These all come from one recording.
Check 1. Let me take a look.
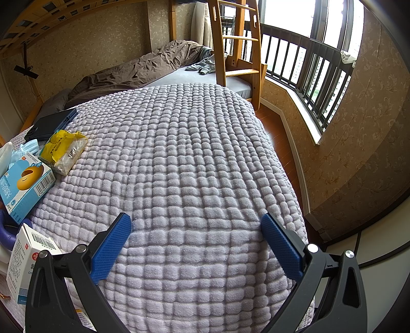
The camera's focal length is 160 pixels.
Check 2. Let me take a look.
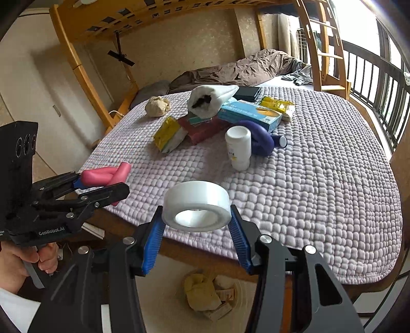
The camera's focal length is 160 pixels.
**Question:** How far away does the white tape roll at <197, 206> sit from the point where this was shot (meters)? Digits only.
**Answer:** 0.090

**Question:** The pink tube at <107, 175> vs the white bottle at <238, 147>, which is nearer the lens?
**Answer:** pink tube

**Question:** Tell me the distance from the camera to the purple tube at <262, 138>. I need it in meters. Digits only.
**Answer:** 0.180

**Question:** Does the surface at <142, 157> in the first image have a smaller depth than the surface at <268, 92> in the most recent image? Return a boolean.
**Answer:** true

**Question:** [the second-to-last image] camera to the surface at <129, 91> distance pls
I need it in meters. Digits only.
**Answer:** 0.223

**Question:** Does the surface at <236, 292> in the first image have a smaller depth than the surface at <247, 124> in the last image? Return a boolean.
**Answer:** true

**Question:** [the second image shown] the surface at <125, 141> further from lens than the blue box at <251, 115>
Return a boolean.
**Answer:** true

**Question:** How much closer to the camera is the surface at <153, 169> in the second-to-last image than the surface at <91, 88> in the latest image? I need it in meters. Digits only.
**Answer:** 0.642

